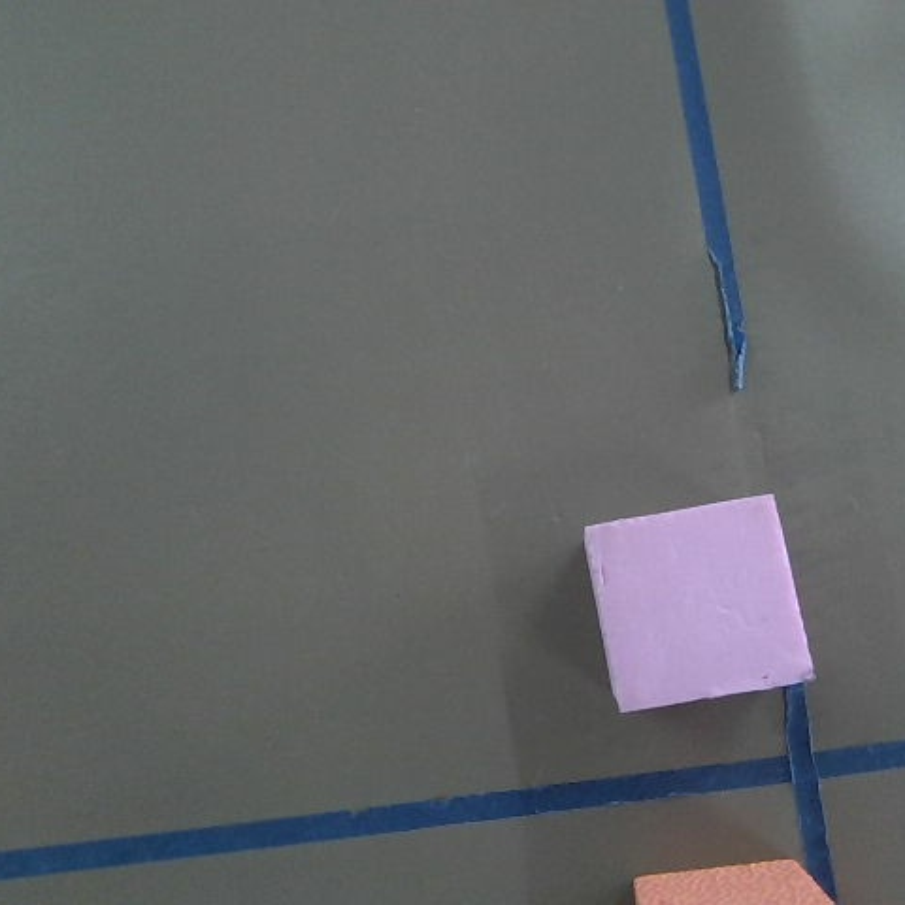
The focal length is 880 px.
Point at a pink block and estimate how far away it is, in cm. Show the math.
Pixel: (700, 617)
Endpoints: (599, 623), (792, 585)
Span in pixels = sqrt((792 - 599)^2 + (623 - 585)^2) = 197 px
True span: about 6.2 cm
Depth = focal length * true span / span in pixels = 880 * 6.2 / 197 = 27.7 cm
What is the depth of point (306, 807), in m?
0.319
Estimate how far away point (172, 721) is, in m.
0.324
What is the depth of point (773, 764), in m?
0.323
